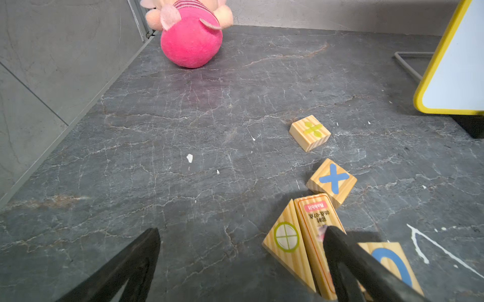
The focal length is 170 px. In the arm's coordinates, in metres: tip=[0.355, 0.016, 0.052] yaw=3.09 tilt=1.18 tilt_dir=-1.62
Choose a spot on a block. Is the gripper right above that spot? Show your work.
Block: pixel (308, 131)
Going straight down, the gripper lands at: (242, 254)
Error right in the image ≈ 0.070 m
Error up in the image ≈ 0.103 m
Image right, in the arm's axes = (cos(yaw), sin(yaw)) = (cos(3.09), sin(3.09)) = (-0.999, 0.052)
Image up, in the arm's axes = (-sin(yaw), cos(yaw)) = (-0.052, -0.999)
Move = error right × image right + error up × image up = 0.070 × (-0.999, 0.052) + 0.103 × (-0.052, -0.999) = (-0.075, -0.099) m
New position = tip + move = (0.355, 0.016) + (-0.075, -0.099) = (0.280, -0.083) m
Length of the move = √((-0.075)² + (-0.099)²) = 0.124 m
Lined up (within 0.02 m)? 0.124 ≥ 0.02, so no
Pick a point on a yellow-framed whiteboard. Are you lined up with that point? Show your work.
Yellow-framed whiteboard: pixel (442, 91)
Going straight down, the gripper lands at: (242, 254)
Error right in the image ≈ 0.214 m
Error up in the image ≈ 0.133 m
Image right, in the arm's axes = (cos(yaw), sin(yaw)) = (cos(3.09), sin(3.09)) = (-0.999, 0.052)
Image up, in the arm's axes = (-sin(yaw), cos(yaw)) = (-0.052, -0.999)
Move = error right × image right + error up × image up = 0.214 × (-0.999, 0.052) + 0.133 × (-0.052, -0.999) = (-0.221, -0.122) m
New position = tip + move = (0.355, 0.016) + (-0.221, -0.122) = (0.134, -0.106) m
Length of the move = √((-0.221)² + (-0.122)²) = 0.252 m
Lined up (within 0.02 m)? 0.252 ≥ 0.02, so no
